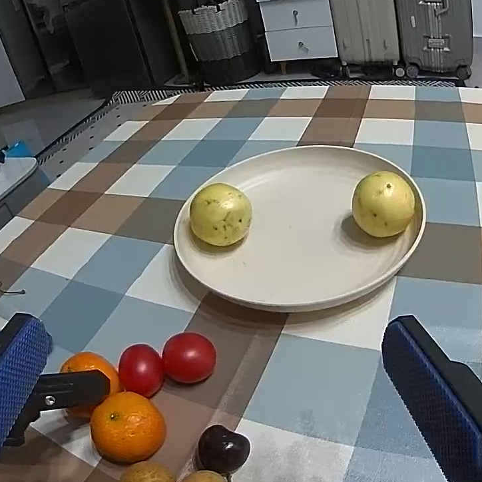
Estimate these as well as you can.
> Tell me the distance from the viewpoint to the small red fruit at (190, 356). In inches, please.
8.6
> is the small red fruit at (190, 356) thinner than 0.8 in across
No
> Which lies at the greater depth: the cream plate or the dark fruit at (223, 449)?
cream plate
